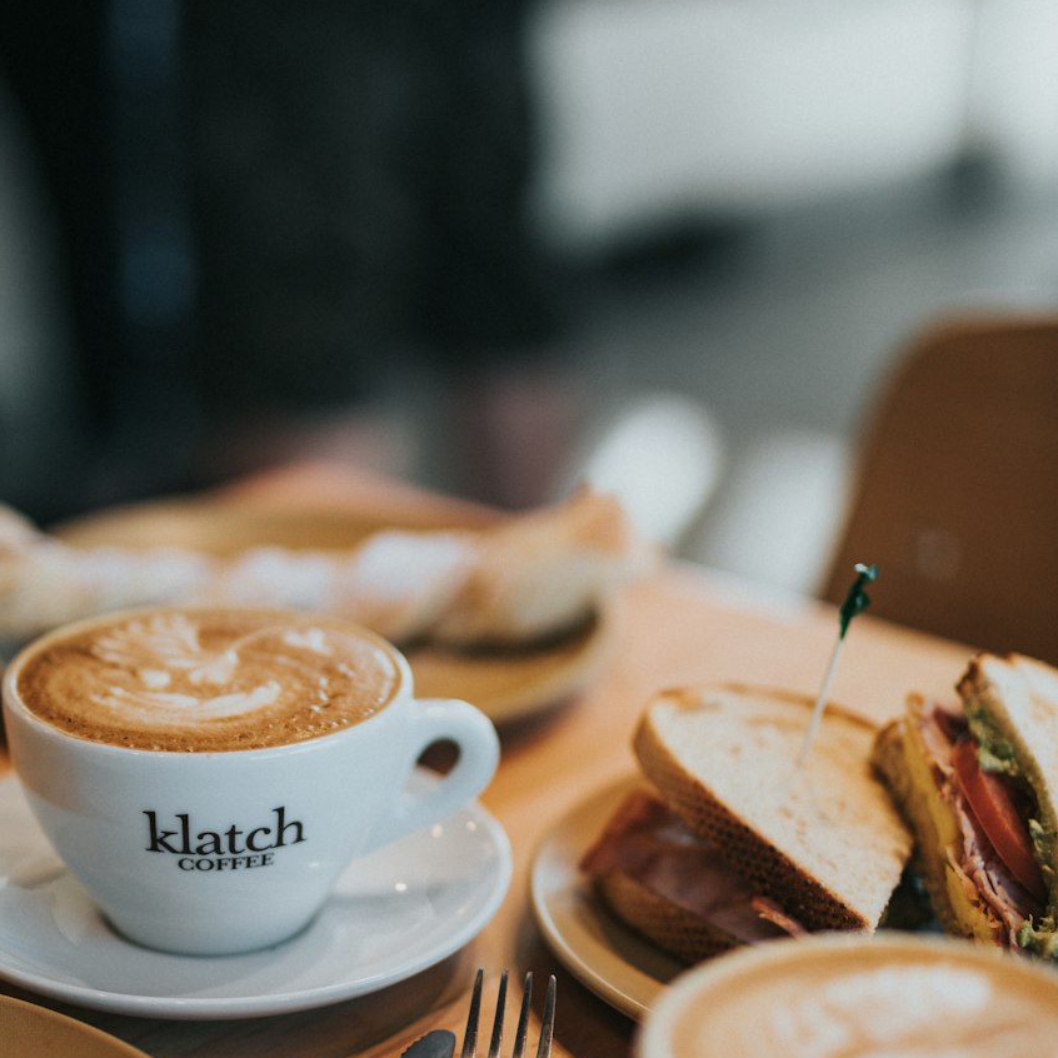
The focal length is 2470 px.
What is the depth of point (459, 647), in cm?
85.1
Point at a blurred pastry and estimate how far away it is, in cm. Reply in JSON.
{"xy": [367, 579], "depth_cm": 84.4}
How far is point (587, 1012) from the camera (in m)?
0.616
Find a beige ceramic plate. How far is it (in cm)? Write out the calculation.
Location: (343, 530)
Endpoints: (69, 523), (593, 673)
Size in the image = √((593 - 69)² + (673 - 523)²) = 545 px
Actual size ≈ 20.5 cm
Distance = focal length × actual size / size in the image = 2470 × 20.5 / 545 = 92.9 cm
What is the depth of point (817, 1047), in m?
0.484
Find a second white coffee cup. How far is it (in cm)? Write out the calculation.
Location: (235, 801)
Endpoints: (36, 816), (494, 767)
Size in the image = √((494 - 36)² + (816 - 767)²) = 461 px
Actual size ≈ 11.4 cm
Distance = focal length × actual size / size in the image = 2470 × 11.4 / 461 = 61.1 cm
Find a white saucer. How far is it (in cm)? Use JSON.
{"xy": [108, 972], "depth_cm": 61.7}
